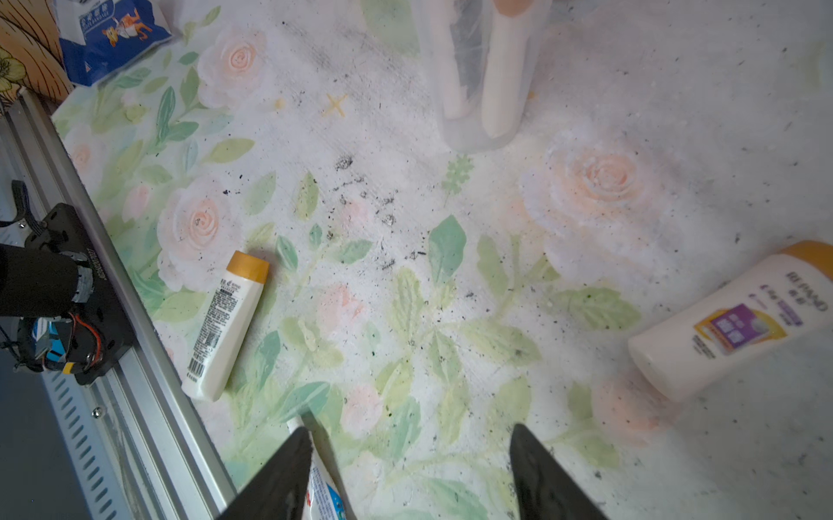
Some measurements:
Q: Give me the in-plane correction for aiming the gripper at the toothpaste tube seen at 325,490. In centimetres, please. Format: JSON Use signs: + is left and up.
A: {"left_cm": 6.3, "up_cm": -14.4}
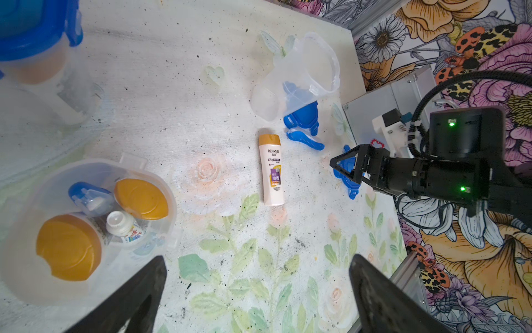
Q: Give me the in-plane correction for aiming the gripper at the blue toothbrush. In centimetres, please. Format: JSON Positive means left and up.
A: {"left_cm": 12.2, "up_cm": 0.6}
